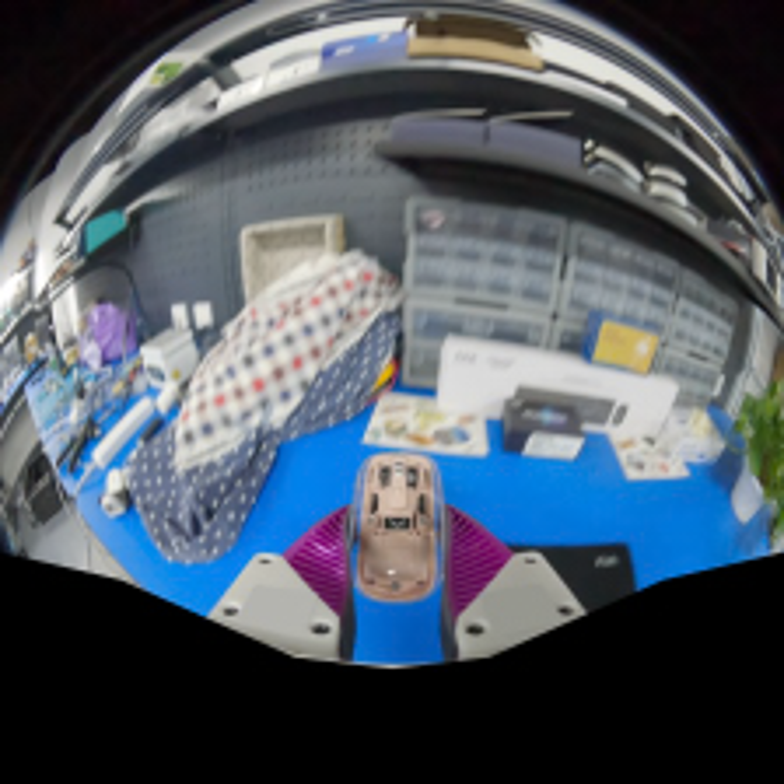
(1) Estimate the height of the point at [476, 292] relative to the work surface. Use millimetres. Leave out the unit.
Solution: 226
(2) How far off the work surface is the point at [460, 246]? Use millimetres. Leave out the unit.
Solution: 309
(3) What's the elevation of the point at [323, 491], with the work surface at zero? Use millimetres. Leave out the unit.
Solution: 0
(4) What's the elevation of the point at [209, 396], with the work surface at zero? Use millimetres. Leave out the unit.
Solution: 112
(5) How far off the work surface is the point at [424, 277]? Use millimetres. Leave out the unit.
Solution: 245
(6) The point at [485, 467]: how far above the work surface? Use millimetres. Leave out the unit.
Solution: 0
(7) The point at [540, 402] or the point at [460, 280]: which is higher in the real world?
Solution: point at [460, 280]
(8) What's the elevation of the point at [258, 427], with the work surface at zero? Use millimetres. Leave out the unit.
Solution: 55
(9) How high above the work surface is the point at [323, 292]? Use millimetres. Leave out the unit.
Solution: 226
